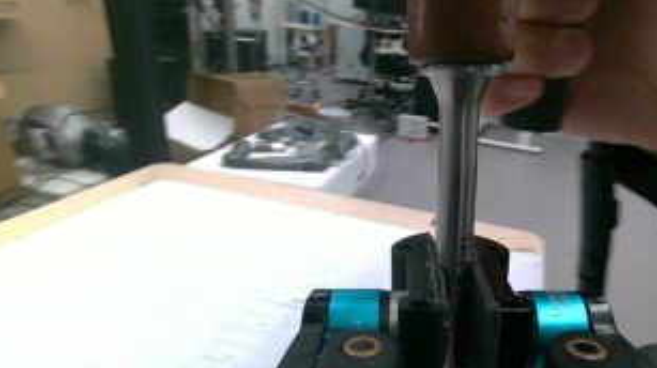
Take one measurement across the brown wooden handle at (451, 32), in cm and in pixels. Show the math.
Actual span ≈ 1.9 cm
Edge pixels: (407, 32), (514, 32)
Apparent span = 514 - 407 = 107 px
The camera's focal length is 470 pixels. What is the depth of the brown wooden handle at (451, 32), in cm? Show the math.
Depth = focal length · actual span / apparent span = 470 · 1.9 / 107 = 8.3 cm
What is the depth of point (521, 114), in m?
0.166
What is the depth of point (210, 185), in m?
0.624
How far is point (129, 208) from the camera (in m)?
0.531
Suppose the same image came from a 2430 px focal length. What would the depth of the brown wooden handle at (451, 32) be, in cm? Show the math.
Depth = focal length · actual span / apparent span = 2430 · 1.9 / 107 = 43.1 cm
